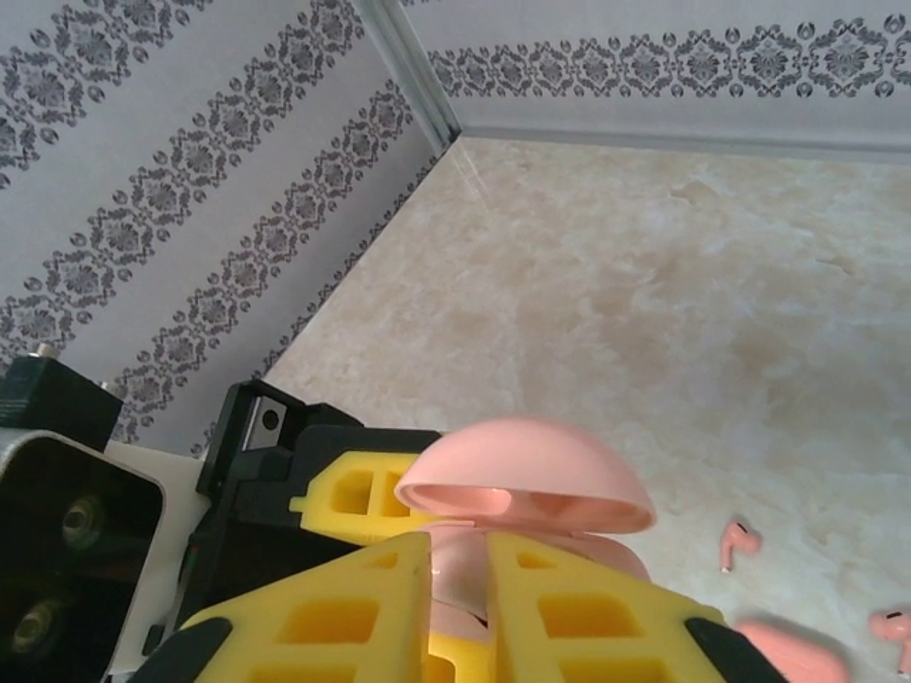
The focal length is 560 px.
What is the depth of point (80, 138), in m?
0.539
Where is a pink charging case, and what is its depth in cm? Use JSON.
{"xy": [543, 480], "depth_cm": 9.5}
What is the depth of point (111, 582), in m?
0.108
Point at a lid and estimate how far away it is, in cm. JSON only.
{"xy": [507, 470], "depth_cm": 9.7}
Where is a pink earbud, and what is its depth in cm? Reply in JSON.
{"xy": [738, 537], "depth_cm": 35.7}
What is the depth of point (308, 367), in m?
0.655
